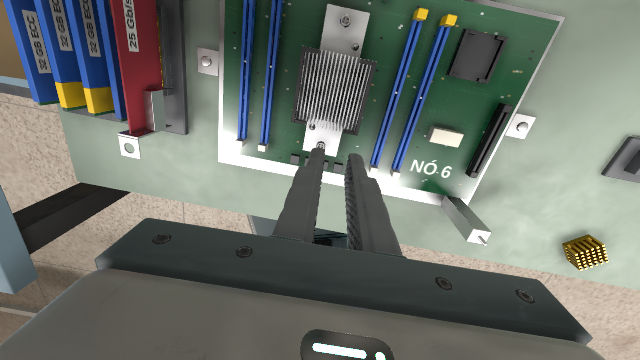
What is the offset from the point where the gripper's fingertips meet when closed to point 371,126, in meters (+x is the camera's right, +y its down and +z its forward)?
(0.040, -0.042, 0.046)

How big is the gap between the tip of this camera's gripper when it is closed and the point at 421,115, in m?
0.11

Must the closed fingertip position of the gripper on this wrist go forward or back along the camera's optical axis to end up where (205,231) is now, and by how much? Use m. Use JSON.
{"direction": "back", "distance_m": 0.131}

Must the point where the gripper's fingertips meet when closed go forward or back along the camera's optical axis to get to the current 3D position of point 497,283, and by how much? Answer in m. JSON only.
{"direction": "back", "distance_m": 0.132}

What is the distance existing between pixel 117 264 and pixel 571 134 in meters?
0.37

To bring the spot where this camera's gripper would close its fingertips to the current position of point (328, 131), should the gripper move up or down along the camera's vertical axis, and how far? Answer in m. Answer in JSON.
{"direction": "up", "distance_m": 0.035}

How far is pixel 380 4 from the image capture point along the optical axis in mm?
210

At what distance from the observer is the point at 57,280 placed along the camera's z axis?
5.242ft

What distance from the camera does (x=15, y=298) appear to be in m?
1.70

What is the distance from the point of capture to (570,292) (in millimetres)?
1374

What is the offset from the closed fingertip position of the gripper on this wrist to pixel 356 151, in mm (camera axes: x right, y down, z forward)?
(27, -17, 59)

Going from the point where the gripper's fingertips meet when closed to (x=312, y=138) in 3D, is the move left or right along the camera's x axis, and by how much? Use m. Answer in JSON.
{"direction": "left", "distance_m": 0.020}

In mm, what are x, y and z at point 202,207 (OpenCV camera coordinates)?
(-613, 143, 1287)

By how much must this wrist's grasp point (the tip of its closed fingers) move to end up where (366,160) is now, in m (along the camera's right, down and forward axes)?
(0.038, -0.008, 0.062)

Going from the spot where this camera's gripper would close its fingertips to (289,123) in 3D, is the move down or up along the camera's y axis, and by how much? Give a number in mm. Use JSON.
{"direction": "up", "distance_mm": 46}

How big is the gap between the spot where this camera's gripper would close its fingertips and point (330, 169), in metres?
0.07

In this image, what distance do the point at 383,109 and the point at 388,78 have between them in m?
0.03

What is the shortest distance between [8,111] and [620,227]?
2007 millimetres

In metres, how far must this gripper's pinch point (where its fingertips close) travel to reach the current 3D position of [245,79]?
0.12

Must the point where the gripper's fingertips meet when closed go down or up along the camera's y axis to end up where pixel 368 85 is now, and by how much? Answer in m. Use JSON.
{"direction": "up", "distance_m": 0.060}
